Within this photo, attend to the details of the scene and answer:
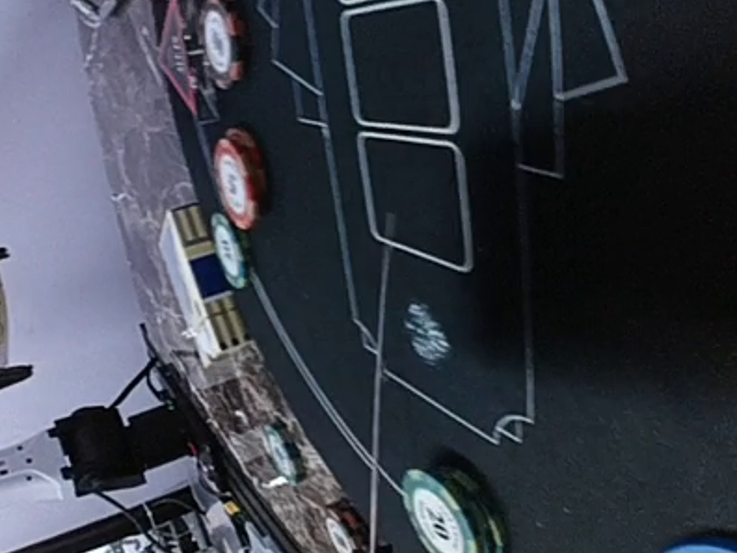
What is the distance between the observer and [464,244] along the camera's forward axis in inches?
6.22

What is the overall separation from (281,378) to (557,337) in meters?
0.211

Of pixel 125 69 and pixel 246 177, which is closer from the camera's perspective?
pixel 246 177

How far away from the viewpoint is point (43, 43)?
66.7 cm

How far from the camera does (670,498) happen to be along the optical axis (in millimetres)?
119

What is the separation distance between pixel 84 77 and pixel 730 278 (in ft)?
2.524

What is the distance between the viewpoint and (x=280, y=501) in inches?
17.37

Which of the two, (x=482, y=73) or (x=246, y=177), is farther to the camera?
(x=246, y=177)

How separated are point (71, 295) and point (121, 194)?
0.652 ft

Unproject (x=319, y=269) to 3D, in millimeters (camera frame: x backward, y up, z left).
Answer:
(-239, 3, 19)

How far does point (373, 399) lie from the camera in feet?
0.766

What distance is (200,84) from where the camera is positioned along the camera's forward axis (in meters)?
0.282

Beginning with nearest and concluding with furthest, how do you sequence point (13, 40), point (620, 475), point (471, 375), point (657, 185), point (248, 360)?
point (657, 185), point (620, 475), point (471, 375), point (248, 360), point (13, 40)

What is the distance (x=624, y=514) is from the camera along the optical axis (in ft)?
0.436

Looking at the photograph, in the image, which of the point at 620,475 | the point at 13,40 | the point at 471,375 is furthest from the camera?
the point at 13,40

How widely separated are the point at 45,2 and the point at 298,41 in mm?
636

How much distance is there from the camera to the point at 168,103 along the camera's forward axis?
37.4 centimetres

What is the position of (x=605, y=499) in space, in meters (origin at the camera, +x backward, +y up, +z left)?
(-0.138, -0.053, -0.056)

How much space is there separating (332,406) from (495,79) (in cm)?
18.2

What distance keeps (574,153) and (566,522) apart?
96 mm

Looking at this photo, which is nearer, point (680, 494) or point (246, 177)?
point (680, 494)

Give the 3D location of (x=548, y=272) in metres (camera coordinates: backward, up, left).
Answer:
(-0.134, 0.001, -0.039)

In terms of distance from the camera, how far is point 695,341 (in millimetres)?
105
